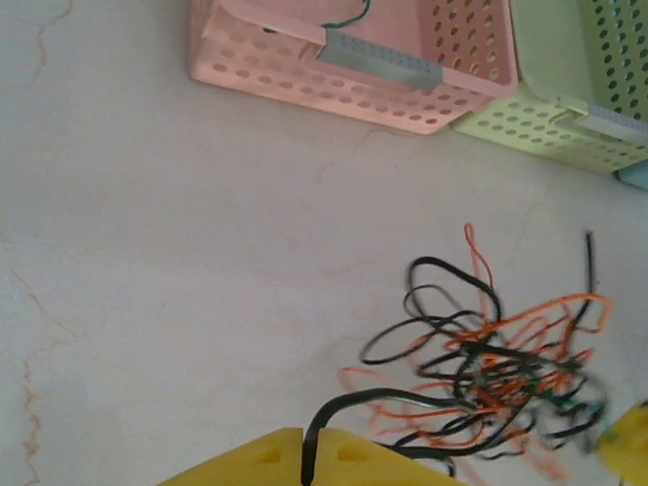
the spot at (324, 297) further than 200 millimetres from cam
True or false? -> true
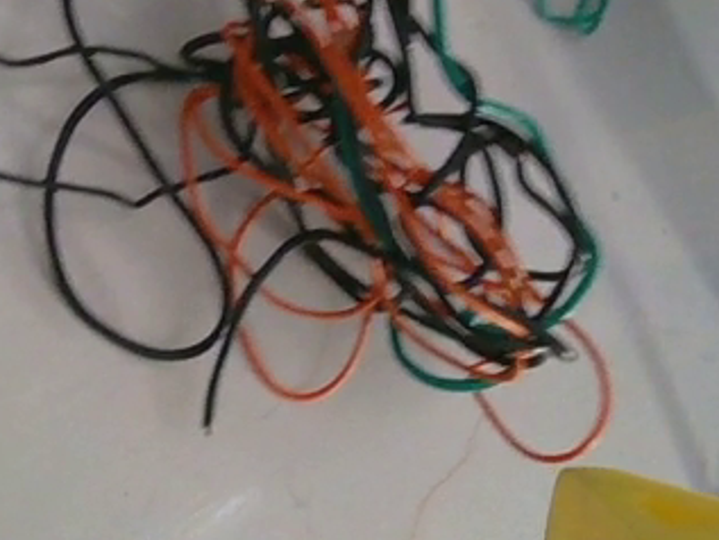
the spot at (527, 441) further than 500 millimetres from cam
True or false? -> false
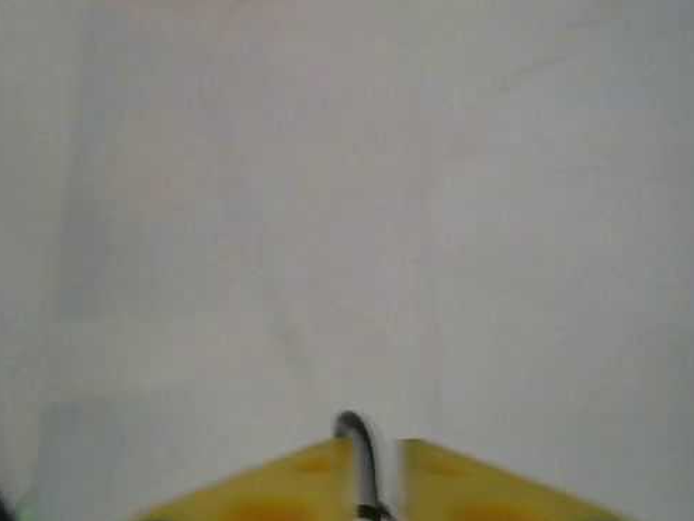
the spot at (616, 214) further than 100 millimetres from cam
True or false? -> true
